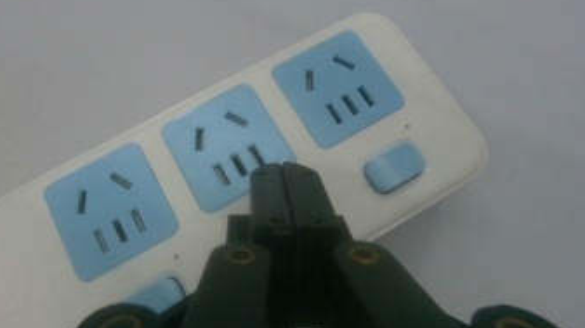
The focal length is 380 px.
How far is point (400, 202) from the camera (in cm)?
11.5
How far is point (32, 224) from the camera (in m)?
0.117
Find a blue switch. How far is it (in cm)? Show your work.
Position in the image: (393, 167)
Edge pixels: (370, 182), (418, 153)
Size in pixels = √((418 - 370)² + (182 - 153)²) = 56 px
Real size ≈ 1.8 cm
Distance = focal length × real size / size in pixels = 380 × 1.8 / 56 = 12.2 cm
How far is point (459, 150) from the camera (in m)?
0.119
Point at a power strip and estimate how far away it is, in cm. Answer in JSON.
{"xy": [341, 106], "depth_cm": 12.4}
